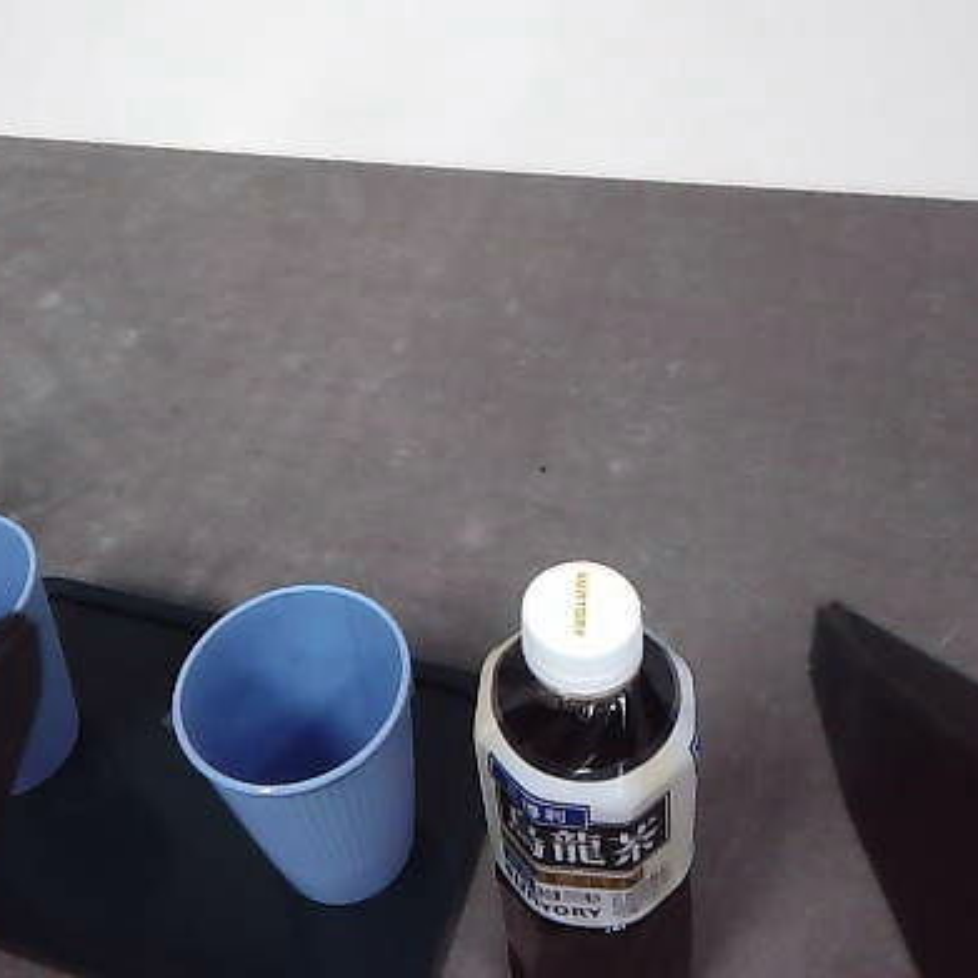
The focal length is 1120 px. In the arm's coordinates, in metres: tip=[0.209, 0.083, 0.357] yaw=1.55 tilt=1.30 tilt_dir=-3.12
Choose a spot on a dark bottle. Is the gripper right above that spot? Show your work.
Dark bottle: pixel (589, 804)
Spot straight below the gripper: below the picture
Error right in the picture ≈ 0.014 m
Error up in the picture ≈ 0.085 m
Picture right, in the arm's axes = (cos(yaw), sin(yaw)) = (cos(1.55), sin(1.55)) = (0.021, 1.000)
Picture up, in the arm's axes = (-sin(yaw), cos(yaw)) = (-1.000, 0.021)
Move = error right × picture right + error up × picture up = 0.014 × (0.021, 1.000) + 0.085 × (-1.000, 0.021) = (-0.085, 0.016) m
Target = tip + move = (0.209, 0.083) + (-0.085, 0.016) = (0.124, 0.099) m
Length of the move = √((-0.085)² + 0.016²) = 0.086 m
Lined up (within 0.02 m)? 0.086 ≥ 0.02, so no
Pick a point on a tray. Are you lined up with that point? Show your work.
Tray: pixel (146, 841)
Spot straight below the gripper: below the picture
Error right in the picture ≈ -0.168 m
Error up in the picture ≈ 0.176 m
Picture right, in the arm's axes = (cos(yaw), sin(yaw)) = (cos(1.55), sin(1.55)) = (0.021, 1.000)
Picture up, in the arm's axes = (-sin(yaw), cos(yaw)) = (-1.000, 0.021)
Move = error right × picture right + error up × picture up = -0.168 × (0.021, 1.000) + 0.176 × (-1.000, 0.021) = (-0.180, -0.164) m
Target = tip + move = (0.209, 0.083) + (-0.180, -0.164) = (0.029, -0.081) m
Length of the move = √((-0.180)² + (-0.164)²) = 0.244 m
Lined up (within 0.02 m)? 0.244 ≥ 0.02, so no
